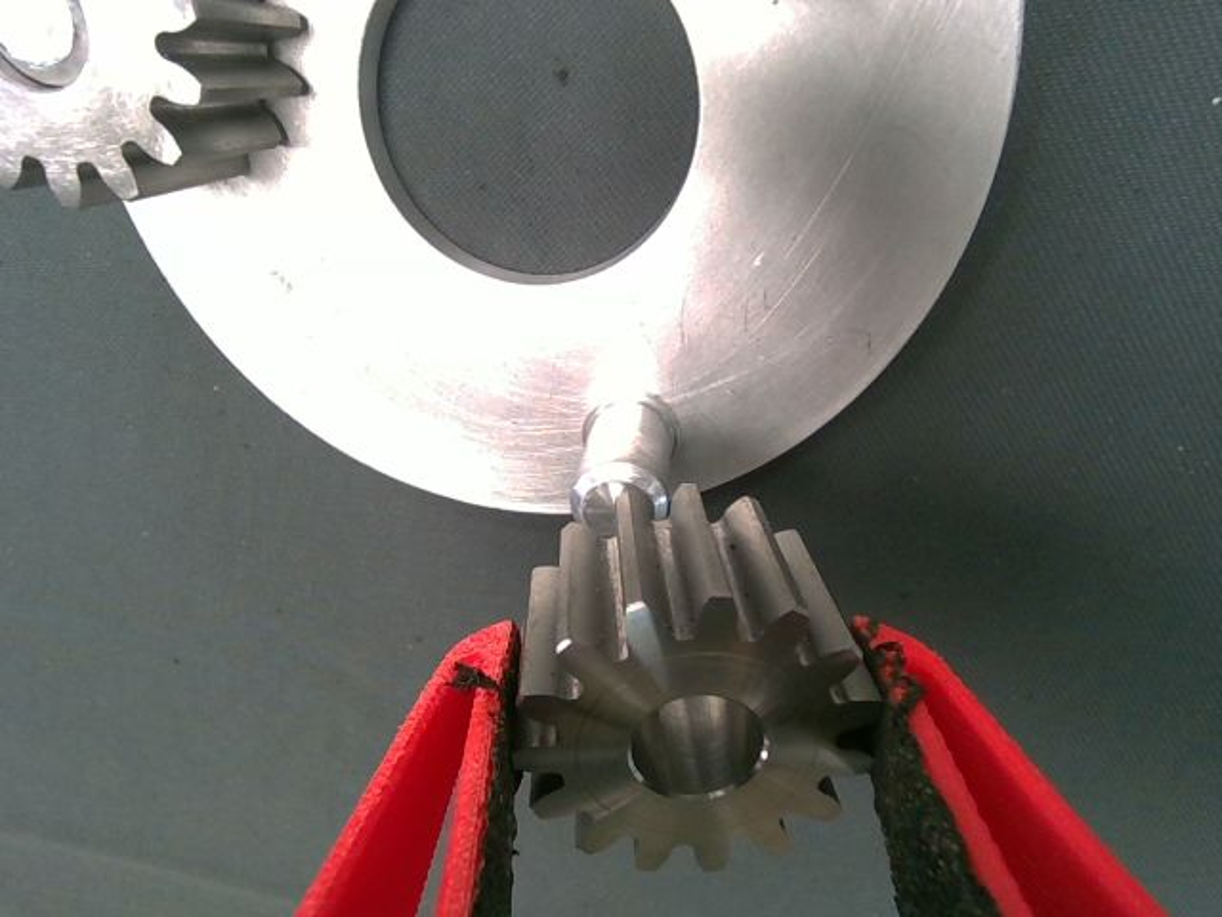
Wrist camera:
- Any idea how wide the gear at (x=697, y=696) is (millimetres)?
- approximately 38 mm
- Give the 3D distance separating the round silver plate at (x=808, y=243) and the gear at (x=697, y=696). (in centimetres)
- approximately 7.5 cm
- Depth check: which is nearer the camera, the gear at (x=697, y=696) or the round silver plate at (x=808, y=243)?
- the gear
